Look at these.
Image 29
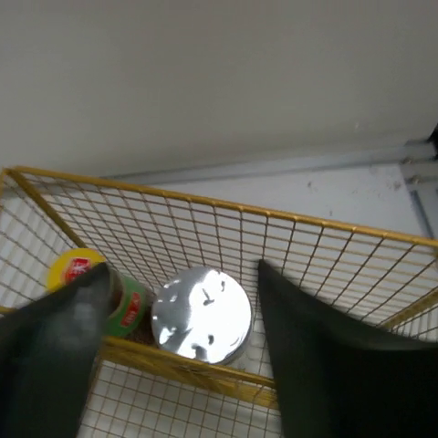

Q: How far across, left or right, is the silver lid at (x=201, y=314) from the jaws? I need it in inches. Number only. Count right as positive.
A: 0.4
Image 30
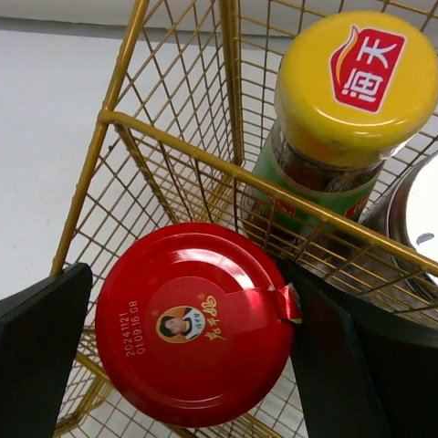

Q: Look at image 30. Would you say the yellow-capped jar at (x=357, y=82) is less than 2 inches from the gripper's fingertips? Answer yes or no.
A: no
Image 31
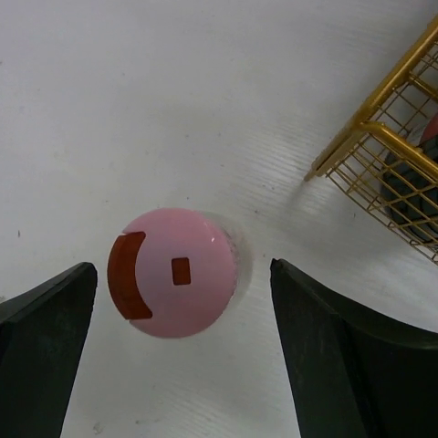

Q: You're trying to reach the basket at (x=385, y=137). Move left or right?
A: right
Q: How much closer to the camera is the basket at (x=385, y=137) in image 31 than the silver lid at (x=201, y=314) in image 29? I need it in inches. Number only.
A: 3.5
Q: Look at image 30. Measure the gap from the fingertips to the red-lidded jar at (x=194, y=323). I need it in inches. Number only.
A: 1.4
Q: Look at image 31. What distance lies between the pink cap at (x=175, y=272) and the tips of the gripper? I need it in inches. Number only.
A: 1.0
